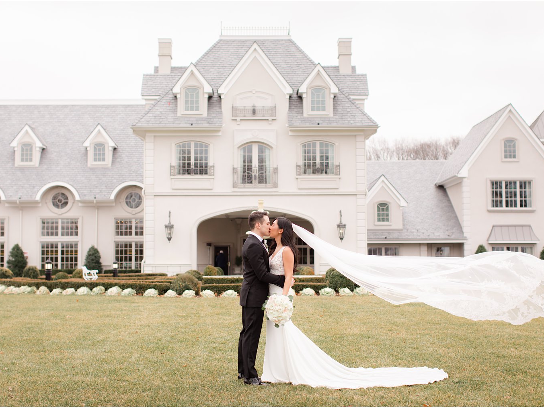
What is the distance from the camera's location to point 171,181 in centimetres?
2259

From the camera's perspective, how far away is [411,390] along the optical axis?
666cm

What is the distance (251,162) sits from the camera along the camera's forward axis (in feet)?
75.2

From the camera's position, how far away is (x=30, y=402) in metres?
6.38

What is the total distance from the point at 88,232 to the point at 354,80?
15454 mm

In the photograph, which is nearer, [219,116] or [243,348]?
[243,348]

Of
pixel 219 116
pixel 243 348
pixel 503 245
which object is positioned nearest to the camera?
pixel 243 348

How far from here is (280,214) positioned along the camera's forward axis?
87.2 ft

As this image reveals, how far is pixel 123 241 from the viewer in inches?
1064

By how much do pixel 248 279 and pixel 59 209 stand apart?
22422mm

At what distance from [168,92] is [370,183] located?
12333 mm

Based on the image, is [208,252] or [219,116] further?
[208,252]

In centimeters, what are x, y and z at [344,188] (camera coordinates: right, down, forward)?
(313, -68, 2288)

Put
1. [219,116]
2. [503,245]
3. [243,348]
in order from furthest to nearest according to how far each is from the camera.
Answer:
1. [503,245]
2. [219,116]
3. [243,348]

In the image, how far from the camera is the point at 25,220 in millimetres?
26688

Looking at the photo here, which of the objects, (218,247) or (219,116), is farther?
(218,247)

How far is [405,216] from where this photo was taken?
28051 millimetres

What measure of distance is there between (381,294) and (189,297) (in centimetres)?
1006

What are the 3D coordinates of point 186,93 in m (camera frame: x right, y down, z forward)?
(-3.71, -4.77, 22.83)

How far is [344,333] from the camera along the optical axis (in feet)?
34.4

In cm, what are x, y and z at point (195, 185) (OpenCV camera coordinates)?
(-329, -81, 2261)

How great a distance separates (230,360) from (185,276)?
9105 millimetres

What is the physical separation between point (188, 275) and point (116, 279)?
3.57 meters
